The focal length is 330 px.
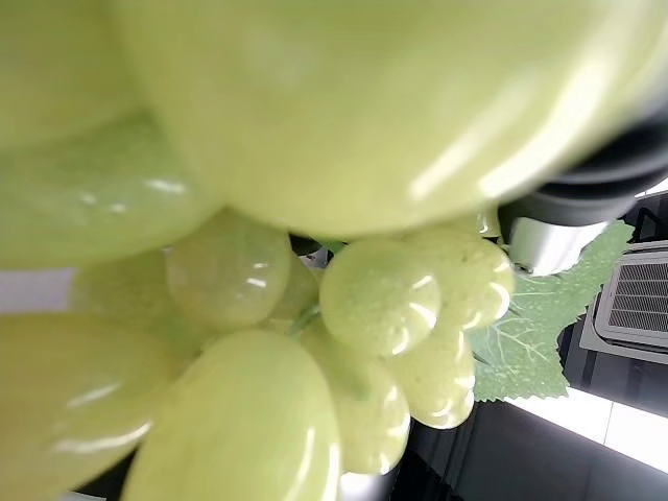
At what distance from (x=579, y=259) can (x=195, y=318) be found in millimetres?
105

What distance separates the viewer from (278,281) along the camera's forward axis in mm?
67

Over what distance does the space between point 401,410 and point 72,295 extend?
0.071m

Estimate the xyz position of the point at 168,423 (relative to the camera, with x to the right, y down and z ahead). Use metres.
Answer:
(-0.028, 0.025, 0.053)

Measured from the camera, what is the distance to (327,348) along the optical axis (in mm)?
64

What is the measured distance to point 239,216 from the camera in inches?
2.44

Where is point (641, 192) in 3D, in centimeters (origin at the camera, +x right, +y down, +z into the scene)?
(5.6, -1.4, 6.1)

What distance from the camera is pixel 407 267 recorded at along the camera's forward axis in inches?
2.53

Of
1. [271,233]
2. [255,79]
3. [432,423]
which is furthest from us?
[432,423]

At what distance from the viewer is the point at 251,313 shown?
65 mm

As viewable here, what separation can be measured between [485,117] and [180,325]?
6.5 cm

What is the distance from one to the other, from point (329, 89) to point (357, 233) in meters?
0.026

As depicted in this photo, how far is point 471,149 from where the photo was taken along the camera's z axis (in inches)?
2.00

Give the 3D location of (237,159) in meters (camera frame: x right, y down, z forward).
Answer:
(-0.016, -0.017, 0.050)

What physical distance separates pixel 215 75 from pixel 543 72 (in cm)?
4.8

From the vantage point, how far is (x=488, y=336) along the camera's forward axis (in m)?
0.124

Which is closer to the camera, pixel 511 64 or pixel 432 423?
pixel 511 64

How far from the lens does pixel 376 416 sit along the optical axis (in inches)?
2.60

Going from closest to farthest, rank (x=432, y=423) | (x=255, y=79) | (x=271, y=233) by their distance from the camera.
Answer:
(x=255, y=79)
(x=271, y=233)
(x=432, y=423)

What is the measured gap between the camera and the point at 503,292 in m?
0.075

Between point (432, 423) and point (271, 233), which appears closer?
point (271, 233)

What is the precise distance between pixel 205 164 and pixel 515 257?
0.080 meters

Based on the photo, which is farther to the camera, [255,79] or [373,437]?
[373,437]
